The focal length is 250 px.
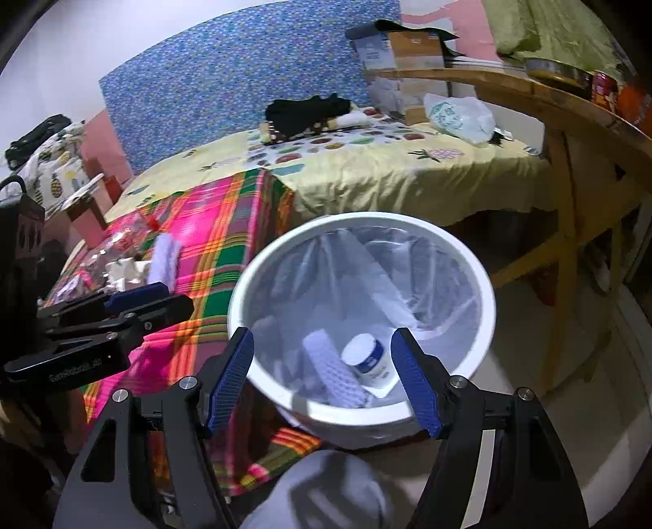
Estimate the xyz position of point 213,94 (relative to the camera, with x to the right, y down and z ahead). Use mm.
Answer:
(-613, -1021, 1100)

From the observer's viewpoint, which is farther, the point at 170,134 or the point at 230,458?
the point at 170,134

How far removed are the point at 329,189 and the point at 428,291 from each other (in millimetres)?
399

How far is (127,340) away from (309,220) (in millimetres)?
574

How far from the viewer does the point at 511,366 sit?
55.1cm

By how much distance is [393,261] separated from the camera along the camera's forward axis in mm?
314

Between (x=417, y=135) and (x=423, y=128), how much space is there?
14.7 centimetres

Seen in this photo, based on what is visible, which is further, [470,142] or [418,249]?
[470,142]

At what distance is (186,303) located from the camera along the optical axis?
0.152 m

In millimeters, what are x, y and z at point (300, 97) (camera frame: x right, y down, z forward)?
(-106, -1004, 1206)

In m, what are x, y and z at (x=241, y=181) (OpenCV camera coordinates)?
(-0.161, -0.182, 0.477)

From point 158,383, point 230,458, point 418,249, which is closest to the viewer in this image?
point 230,458

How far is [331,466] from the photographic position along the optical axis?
168 mm

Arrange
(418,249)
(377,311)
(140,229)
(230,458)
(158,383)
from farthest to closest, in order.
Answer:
(140,229) > (377,311) > (418,249) > (158,383) > (230,458)

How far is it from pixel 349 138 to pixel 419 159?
0.373m

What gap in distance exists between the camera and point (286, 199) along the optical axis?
0.538 metres

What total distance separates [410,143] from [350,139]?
0.237m

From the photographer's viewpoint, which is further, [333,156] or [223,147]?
[223,147]

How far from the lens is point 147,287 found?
0.173 metres

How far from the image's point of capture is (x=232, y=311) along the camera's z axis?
0.709 ft

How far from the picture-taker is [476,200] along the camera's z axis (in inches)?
24.33

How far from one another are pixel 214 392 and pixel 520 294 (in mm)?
1032

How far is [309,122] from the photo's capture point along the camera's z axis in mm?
987
